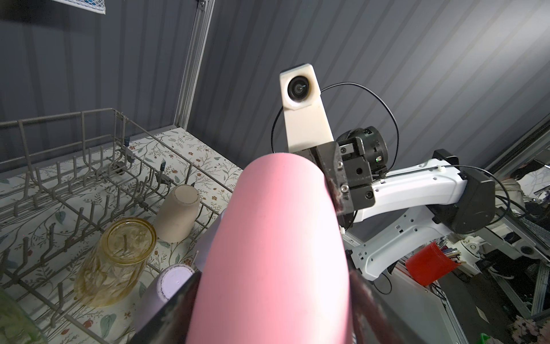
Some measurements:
- Along the viewing direction, how far away is the spot at pixel (67, 317)?
- 11.7 inches
- Say the depth of the spot at pixel (169, 206).
- 14.7 inches
- Compute the depth of the spot at pixel (180, 319) in camera coordinates.
- 2.7 inches
- depth check: the spot at pixel (294, 157) beyond the spot at pixel (230, 105)? (Y/N)
- N
- What's the range from the camera to the spot at pixel (370, 332)?
- 2.7 inches
- Camera-to-spot at pixel (157, 33) range?
- 21.9 inches
